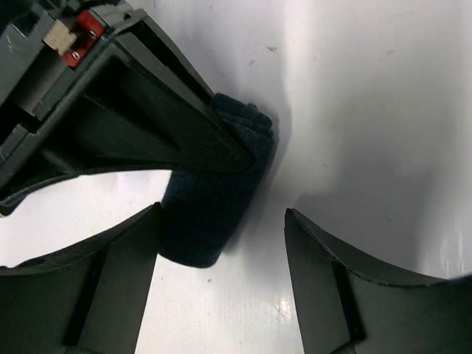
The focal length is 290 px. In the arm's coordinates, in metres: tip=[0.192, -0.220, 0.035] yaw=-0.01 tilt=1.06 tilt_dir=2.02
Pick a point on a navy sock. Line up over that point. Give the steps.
Navy sock: pixel (205, 206)
Spot straight below the gripper: (229, 212)
Error right in the image ≈ -0.008 m
Error up in the image ≈ 0.004 m
Image right, in the arm's axes = (cos(yaw), sin(yaw)) = (cos(-0.01), sin(-0.01)) = (1.000, -0.010)
Image up, in the arm's axes = (-sin(yaw), cos(yaw)) = (0.010, 1.000)
Move = error right × image right + error up × image up = -0.008 × (1.000, -0.010) + 0.004 × (0.010, 1.000) = (-0.008, 0.004) m
New position = tip + move = (0.192, -0.220) + (-0.008, 0.004) = (0.184, -0.216) m
Length of the move = √((-0.008)² + 0.004²) = 0.009 m
Already lined up (within 0.02 m)? 0.009 < 0.02, so yes
